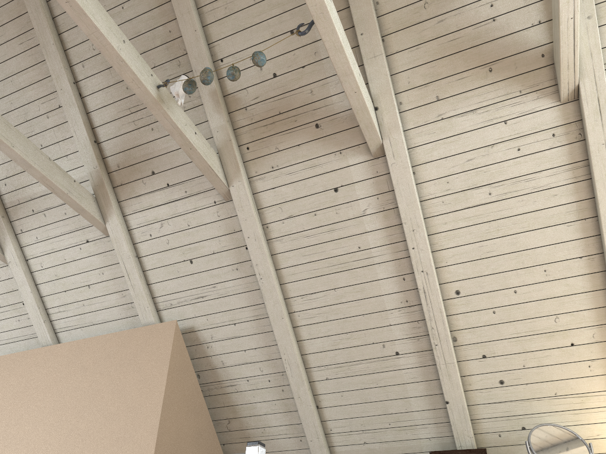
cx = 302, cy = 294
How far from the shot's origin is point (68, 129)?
215 centimetres

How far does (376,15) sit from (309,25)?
368mm

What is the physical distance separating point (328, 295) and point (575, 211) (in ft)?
2.94

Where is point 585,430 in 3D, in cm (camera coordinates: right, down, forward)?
(102, 49, 188)

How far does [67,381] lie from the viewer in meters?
2.28

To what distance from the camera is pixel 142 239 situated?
2202 mm

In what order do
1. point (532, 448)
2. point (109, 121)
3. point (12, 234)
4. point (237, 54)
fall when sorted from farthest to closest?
point (12, 234)
point (109, 121)
point (237, 54)
point (532, 448)

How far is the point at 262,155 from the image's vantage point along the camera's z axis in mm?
1940

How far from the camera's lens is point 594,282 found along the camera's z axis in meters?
1.73

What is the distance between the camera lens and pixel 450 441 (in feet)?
6.72

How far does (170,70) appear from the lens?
76.8 inches

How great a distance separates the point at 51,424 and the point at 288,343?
3.51ft

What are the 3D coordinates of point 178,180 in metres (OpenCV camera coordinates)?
(-0.50, -0.45, 2.07)

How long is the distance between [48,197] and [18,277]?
42 centimetres

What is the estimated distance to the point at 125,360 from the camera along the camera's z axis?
7.22 feet

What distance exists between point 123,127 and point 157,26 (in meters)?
0.40

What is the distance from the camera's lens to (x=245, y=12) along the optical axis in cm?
181

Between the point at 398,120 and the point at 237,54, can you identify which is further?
the point at 237,54

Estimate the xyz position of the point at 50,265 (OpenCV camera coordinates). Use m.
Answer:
(-1.16, -0.13, 2.39)

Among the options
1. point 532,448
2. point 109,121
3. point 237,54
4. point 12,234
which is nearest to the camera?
point 532,448

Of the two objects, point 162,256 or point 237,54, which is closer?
point 237,54

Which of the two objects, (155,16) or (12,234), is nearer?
(155,16)

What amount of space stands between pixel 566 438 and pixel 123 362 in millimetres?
1711
